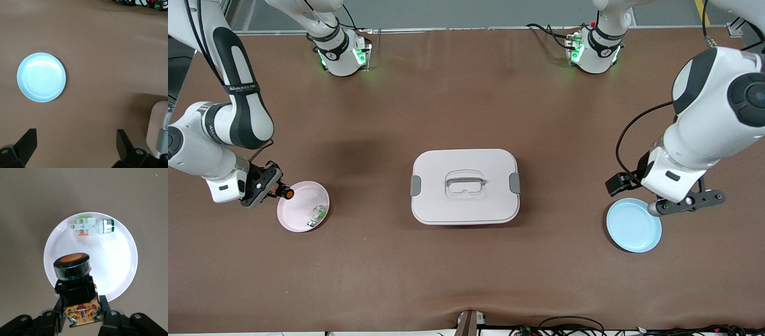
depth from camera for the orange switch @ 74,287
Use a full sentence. The orange switch @ 74,287 has a depth from the camera of 5 in.
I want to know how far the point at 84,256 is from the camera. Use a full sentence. The camera's distance to the point at 84,256 comes out to 5 in.
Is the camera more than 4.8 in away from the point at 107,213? yes
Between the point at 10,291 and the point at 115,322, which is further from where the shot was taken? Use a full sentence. Comparing the point at 10,291 and the point at 115,322, the more distant object is the point at 10,291.
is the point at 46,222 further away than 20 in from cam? no
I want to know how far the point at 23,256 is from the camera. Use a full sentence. The camera's distance to the point at 23,256 comes out to 11 in.
